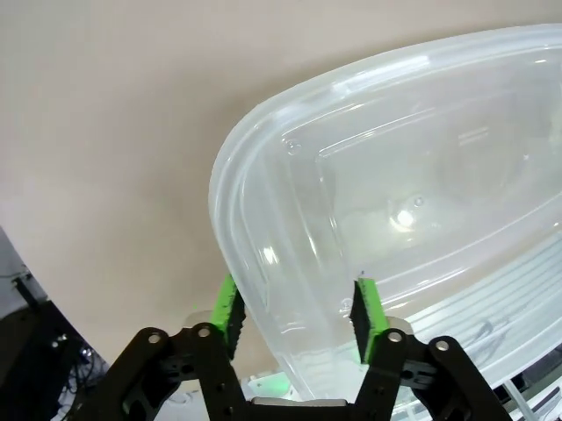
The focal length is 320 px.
For the log: distance between the spot at 377,137 and the spot at 200,351? I need it in cm. Roughly is fine. Answer in JSON. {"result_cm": 16}
In three-dimensional space, how far apart are the spot at 433,55 and the spot at 39,199? I need it in cm. Roughly is fine. Answer in JSON. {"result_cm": 29}
How far does the spot at 377,137 lie from the point of view of this shot? I need it in cm. Roughly is fine. Answer in JSON. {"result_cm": 19}
Is the spot at 200,351 nearer to the point the photo was taken from than the spot at 433,55? Answer in JSON. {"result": true}
how much farther is the spot at 375,256 compared to the spot at 320,59
I need it in cm. Roughly is fine. Answer in JSON. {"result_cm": 6}
